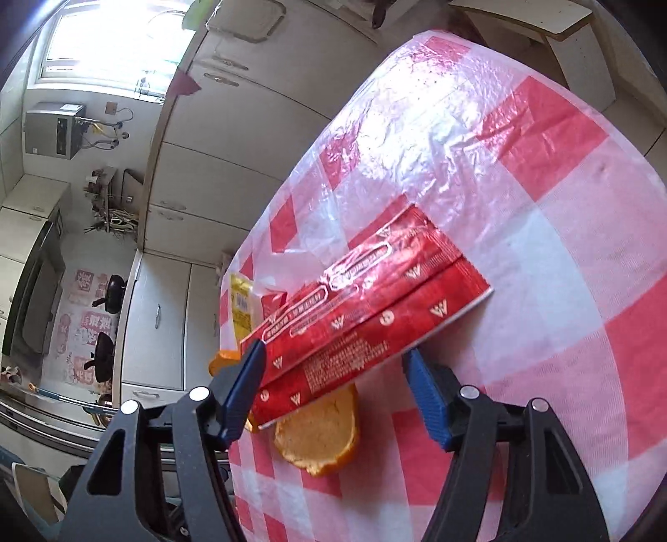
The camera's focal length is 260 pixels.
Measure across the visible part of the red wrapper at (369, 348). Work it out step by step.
True size ≈ 2.0 cm
Endpoints: (355, 327), (379, 363)
Size in pixels = √((379 − 355)² + (363 − 327)²) = 43 px
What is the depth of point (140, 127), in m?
1.072
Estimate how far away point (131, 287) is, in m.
1.127
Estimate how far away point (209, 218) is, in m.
1.239
